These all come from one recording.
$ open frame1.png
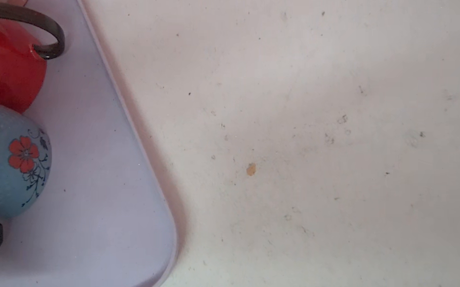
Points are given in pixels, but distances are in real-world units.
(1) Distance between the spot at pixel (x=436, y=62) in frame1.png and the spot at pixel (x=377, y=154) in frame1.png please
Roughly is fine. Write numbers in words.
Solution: seven centimetres
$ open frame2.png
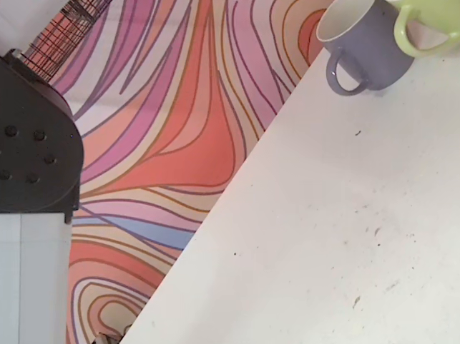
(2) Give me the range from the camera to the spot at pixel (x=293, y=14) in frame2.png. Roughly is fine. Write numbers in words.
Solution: seventy-five centimetres
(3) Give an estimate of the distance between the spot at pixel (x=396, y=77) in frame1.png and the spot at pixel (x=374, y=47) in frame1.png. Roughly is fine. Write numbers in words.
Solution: two centimetres
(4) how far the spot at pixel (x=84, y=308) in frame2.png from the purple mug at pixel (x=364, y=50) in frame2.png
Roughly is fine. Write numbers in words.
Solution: fifty centimetres
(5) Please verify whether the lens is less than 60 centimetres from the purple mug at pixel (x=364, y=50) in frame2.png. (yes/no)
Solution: yes
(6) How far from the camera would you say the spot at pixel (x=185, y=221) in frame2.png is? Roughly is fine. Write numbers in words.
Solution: seventy-four centimetres
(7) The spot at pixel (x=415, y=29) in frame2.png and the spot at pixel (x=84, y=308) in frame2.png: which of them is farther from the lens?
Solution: the spot at pixel (x=84, y=308) in frame2.png
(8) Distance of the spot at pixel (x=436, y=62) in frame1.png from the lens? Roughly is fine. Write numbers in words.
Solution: twenty-two centimetres
